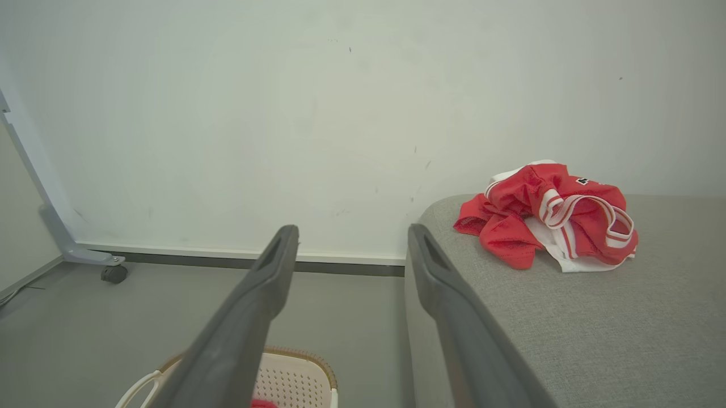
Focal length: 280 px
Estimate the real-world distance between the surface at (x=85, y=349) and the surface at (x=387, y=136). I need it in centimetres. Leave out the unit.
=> 87.9
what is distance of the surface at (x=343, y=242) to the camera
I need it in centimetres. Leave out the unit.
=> 79.5
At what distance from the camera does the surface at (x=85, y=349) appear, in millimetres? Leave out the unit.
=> 622
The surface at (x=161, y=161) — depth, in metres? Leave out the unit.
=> 0.726
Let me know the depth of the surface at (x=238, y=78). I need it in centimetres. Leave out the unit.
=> 61.6
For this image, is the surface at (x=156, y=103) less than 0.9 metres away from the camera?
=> yes
